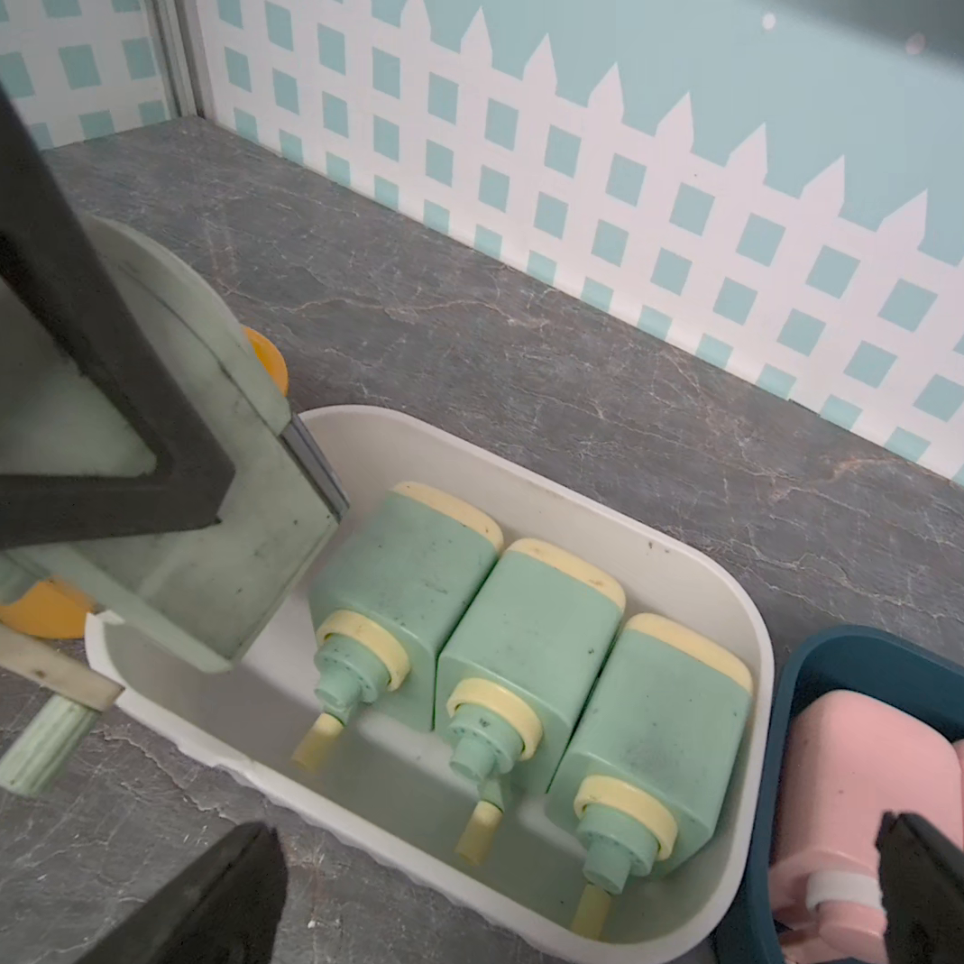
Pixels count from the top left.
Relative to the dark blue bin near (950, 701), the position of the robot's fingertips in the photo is lower.
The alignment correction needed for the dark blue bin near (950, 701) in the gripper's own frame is 0.172 metres to the right and 0.104 metres down.
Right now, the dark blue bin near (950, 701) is 0.253 metres from the gripper tips.
